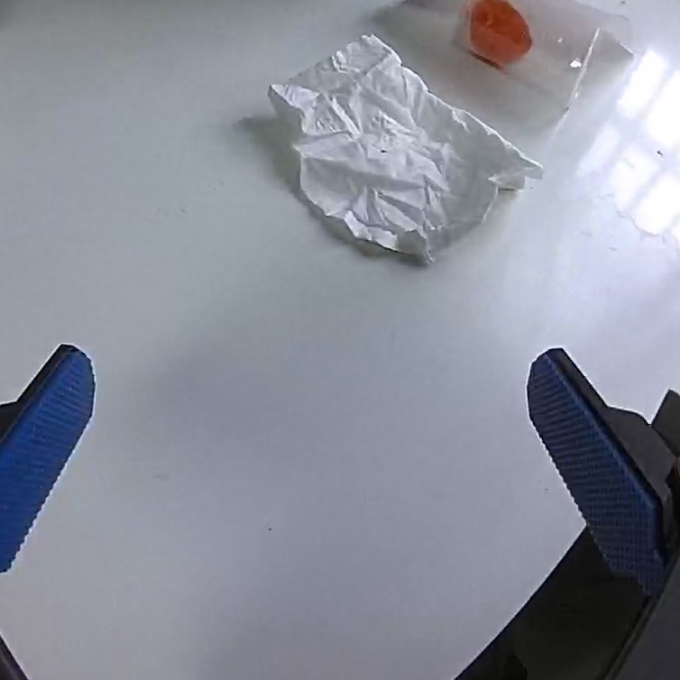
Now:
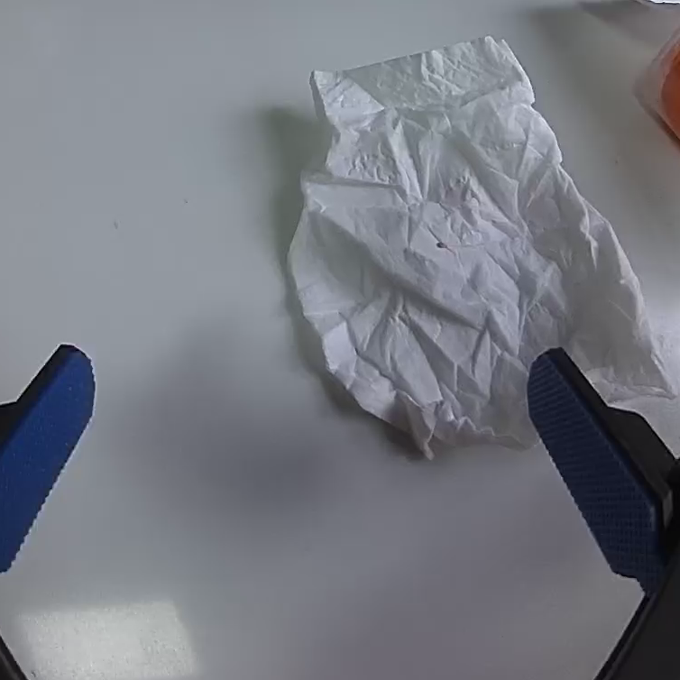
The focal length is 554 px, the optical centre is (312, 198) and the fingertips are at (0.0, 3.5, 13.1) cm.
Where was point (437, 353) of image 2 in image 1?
[407, 206]
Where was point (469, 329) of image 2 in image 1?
[418, 188]
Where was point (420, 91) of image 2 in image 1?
[337, 76]
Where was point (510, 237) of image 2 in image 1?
[416, 137]
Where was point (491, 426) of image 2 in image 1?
[455, 223]
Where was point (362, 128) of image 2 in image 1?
[314, 106]
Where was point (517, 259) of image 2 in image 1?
[425, 146]
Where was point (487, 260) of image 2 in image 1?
[410, 151]
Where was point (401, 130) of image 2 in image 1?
[335, 100]
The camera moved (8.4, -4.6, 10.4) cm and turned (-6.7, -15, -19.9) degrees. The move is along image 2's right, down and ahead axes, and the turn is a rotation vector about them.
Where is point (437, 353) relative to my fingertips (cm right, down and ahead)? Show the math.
Match in image 1: (407, 206)
Lens distortion: small
With the camera's turn undone = (407, 206) rotated by (6.7, 15, 19.9) degrees = (567, 201)
Disparity in y = 201 - 353 = -152 px
Pixels from centre = 201 - 198 = 3 px
Depth = (focal length · move down - pixels from centre · move ahead) / disparity = (554 · (-4.6) - 3 · 10.4) / (-152) = (-2548.4 - 31.2) / (-152) = -2579.6 / (-152) = 17.0 cm
Right of the camera ≈ 4.0 cm
Down from the camera ≈ 5.0 cm
From the fingertips = (right, down, depth) - fingertips = (4.0, 5.0, 17.0) - (0.0, 3.5, 13.1) = (4.0, 1.5, 3.9) cm
Between the fingers? no
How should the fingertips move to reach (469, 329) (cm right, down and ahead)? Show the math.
Match in image 1: (418, 188)
Lens distortion: small
With the camera's turn undone = (418, 188) rotated by (6.7, 15, 19.9) degrees = (587, 187)
Disparity in y = 187 - 329 = -142 px
Pixels from centre = 187 - 198 = -11 px
Depth = (focal length · move down - pixels from centre · move ahead) / disparity = (554 · (-4.6) - (-11) · 10.4) / (-142) = (-2548.4 - (-114.4)) / (-142) = -2434 / (-142) = 17.1 cm
Right of the camera ≈ 5.1 cm
Down from the camera ≈ 4.3 cm
From the fingertips = (right, down, depth) - fingertips = (5.1, 4.3, 17.1) - (0.0, 3.5, 13.1) = (5.1, 0.8, 4.0) cm
Between the fingers? no
